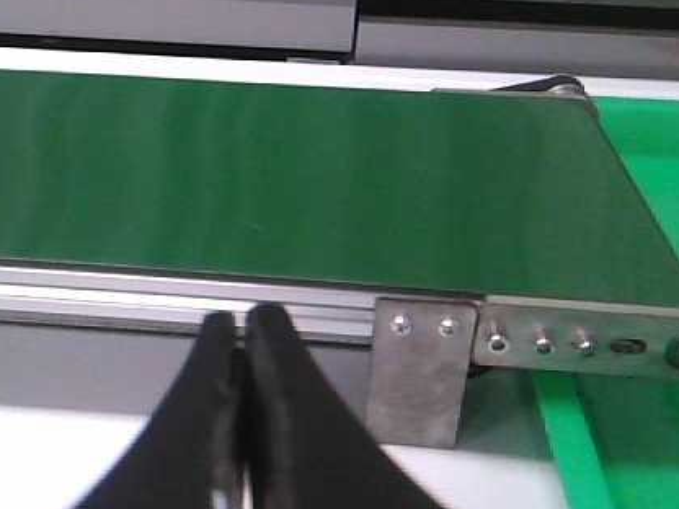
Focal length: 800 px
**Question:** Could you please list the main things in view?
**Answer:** Green belt, metal frame, metal plates, screws, dark gripper

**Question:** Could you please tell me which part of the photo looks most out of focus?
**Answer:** The dark gripper at the bottom

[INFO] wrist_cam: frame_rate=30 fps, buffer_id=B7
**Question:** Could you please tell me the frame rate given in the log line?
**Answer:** The frame rate is 30 fps.

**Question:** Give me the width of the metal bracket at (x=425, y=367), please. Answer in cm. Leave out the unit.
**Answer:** 3.3

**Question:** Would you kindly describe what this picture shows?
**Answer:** A green conveyor-like belt on a silver metal frame with screwed-on plates, seen past a dark, blurry gripper at the bottom.

